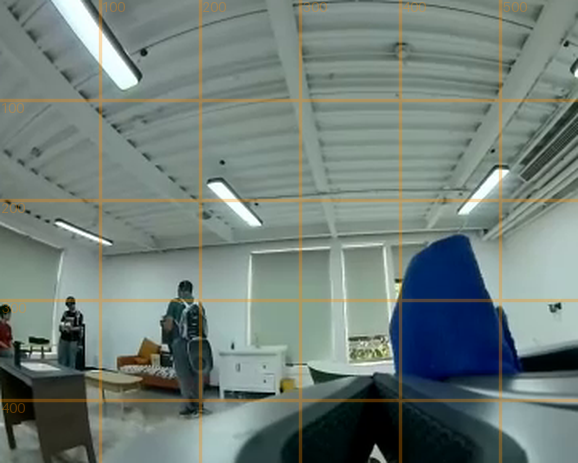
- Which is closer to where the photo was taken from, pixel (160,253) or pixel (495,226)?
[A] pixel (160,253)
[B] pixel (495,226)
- B
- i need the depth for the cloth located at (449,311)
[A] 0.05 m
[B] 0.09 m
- B
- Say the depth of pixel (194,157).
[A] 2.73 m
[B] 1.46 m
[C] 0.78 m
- A
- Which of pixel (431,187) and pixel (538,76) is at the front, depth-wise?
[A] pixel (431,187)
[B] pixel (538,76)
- B
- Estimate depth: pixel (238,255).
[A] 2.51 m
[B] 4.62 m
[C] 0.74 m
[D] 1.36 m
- B
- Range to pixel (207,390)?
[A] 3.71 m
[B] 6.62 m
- A
